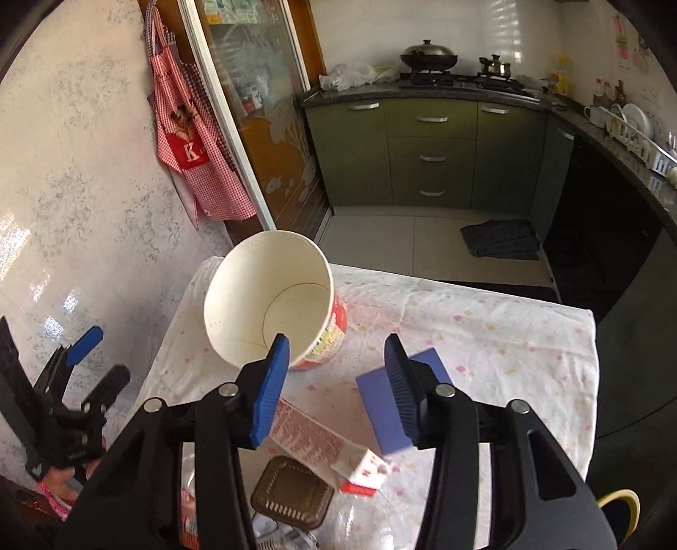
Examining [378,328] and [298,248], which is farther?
[378,328]

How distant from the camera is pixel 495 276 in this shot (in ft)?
3.73

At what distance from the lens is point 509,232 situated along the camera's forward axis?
128.0 cm

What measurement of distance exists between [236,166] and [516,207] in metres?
1.50

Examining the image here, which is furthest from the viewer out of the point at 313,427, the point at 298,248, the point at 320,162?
the point at 320,162

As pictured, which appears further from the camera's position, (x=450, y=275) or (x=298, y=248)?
(x=450, y=275)

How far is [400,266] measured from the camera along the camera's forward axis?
1.31 m

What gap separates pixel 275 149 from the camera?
1.01 m

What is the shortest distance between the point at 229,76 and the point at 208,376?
37.06 inches

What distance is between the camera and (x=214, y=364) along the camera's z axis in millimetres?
309

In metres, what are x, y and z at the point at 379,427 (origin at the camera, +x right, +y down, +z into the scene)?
(0.036, 0.120, 0.181)

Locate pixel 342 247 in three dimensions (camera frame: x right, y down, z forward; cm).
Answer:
(4.0, -16.9, 147.6)

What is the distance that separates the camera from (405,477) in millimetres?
186

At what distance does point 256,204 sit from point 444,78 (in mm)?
1201

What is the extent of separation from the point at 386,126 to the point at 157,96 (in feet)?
3.47

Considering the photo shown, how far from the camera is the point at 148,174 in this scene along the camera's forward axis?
726 mm

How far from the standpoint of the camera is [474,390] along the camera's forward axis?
0.23m

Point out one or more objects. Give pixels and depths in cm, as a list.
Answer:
- red-and-white carton [326, 449]: 15.9 cm
- blue box [381, 409]: 19.2 cm
- brown plastic tray [292, 491]: 16.2 cm
